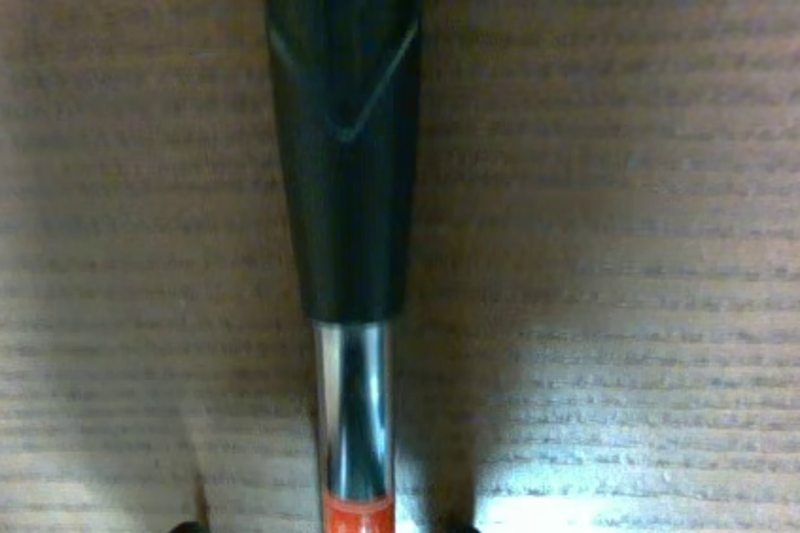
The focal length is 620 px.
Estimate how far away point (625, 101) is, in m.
0.069
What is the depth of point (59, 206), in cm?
7.7
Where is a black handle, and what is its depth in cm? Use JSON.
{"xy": [345, 40], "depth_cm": 5.6}
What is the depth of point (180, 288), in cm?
8.1
